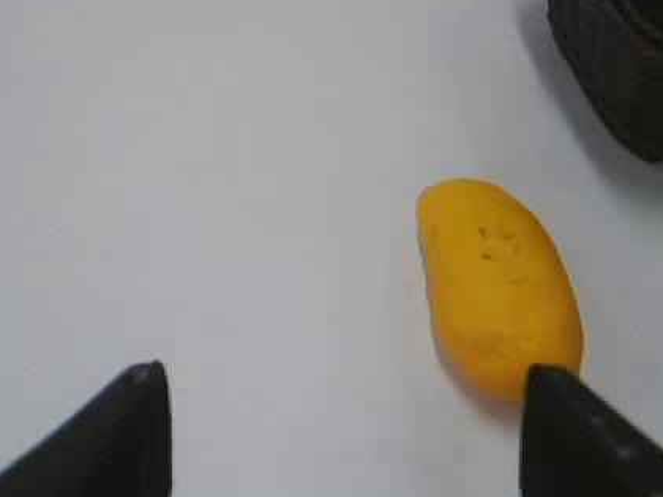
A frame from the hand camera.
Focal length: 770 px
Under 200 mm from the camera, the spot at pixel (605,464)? Yes
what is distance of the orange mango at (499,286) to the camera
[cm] Roughly 35.6 cm from the viewpoint.
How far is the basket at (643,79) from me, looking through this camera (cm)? 41.8 cm from the camera.
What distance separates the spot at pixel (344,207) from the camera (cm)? I'd estimate 44.7 cm.
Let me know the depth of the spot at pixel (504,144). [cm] It's about 48.1 cm away.
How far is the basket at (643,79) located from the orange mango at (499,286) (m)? That's roughly 0.156 m.
